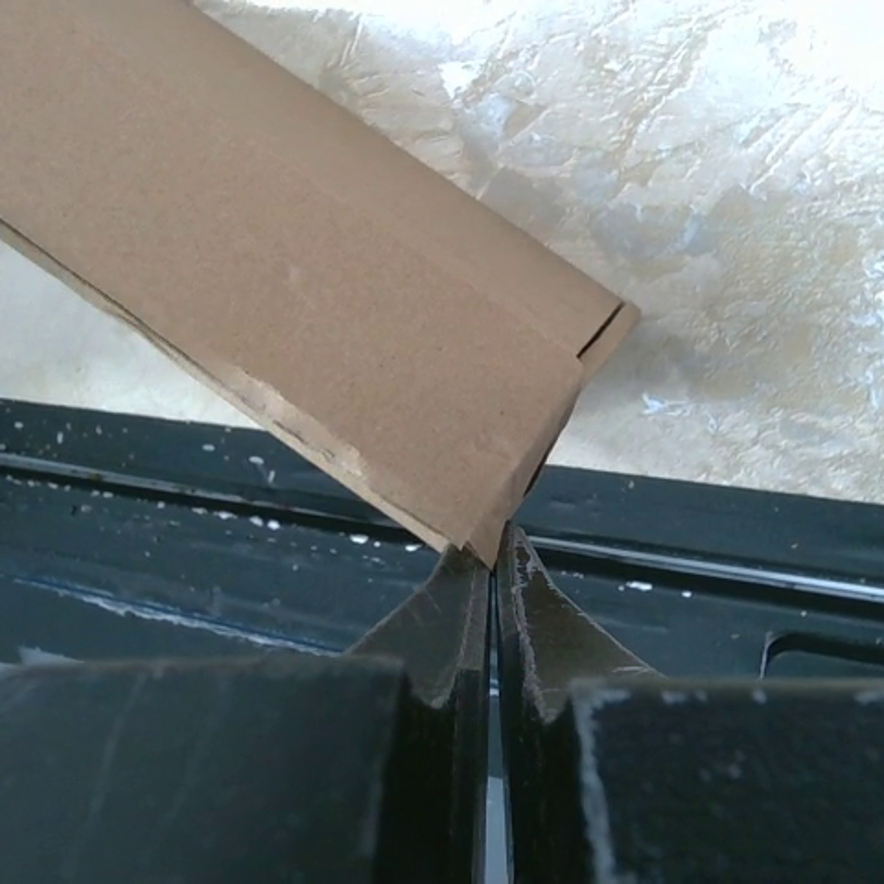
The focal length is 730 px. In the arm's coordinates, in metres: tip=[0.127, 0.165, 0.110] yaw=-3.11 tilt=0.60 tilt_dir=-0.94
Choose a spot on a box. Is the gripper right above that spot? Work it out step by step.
Box: pixel (389, 326)
Where the gripper would land: (608, 397)
Offset right in the image ≈ -0.031 m
Offset up in the image ≈ 0.039 m
Image right, in the arm's axes = (cos(yaw), sin(yaw)) = (cos(-3.11), sin(-3.11)) = (-1.000, -0.032)
Image up, in the arm's axes = (-sin(yaw), cos(yaw)) = (0.032, -1.000)
Move = offset right * image right + offset up * image up = -0.031 * (-1.000, -0.032) + 0.039 * (0.032, -1.000) = (0.032, -0.038) m
New position = tip + move = (0.127, 0.165) + (0.032, -0.038) = (0.159, 0.127) m
Length of the move = sqrt(0.032^2 + (-0.038)^2) = 0.050 m
Lined up (within 0.02 m)? 0.050 >= 0.02, so no
